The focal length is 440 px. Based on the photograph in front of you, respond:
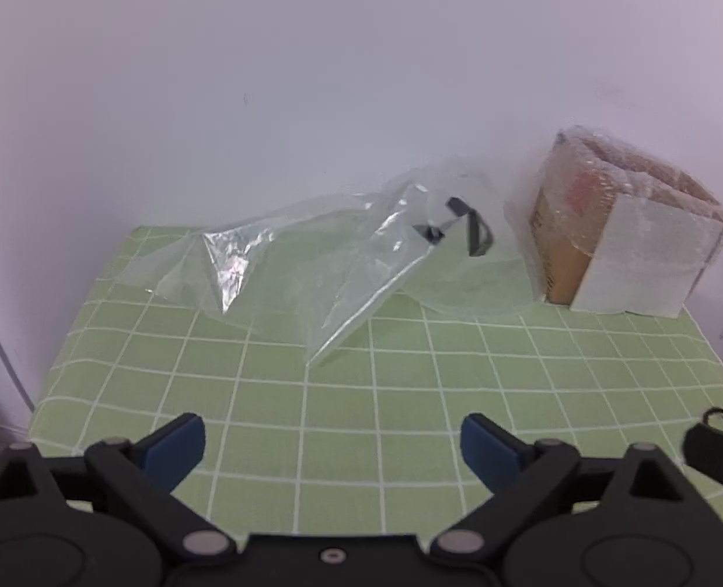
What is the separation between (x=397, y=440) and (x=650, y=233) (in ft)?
0.949

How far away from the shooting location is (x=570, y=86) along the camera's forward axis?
0.367 meters

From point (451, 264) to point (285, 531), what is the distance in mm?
286

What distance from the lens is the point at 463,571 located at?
0.169ft

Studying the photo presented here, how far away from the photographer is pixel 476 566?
0.172ft

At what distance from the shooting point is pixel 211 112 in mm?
386

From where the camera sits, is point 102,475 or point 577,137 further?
point 577,137

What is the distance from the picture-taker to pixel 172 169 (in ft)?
1.361

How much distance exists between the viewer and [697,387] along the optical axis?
0.284m

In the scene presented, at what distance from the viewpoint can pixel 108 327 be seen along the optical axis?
276 millimetres

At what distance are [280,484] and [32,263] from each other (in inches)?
20.11

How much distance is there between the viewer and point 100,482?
6.9cm

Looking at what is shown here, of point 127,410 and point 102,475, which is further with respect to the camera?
point 127,410

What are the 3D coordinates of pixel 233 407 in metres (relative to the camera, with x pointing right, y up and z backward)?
(-0.073, -0.066, -0.234)

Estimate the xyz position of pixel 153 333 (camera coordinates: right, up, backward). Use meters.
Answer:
(-0.146, -0.027, -0.277)

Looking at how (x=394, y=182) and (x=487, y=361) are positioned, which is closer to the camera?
(x=487, y=361)

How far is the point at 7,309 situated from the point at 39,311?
0.076 metres
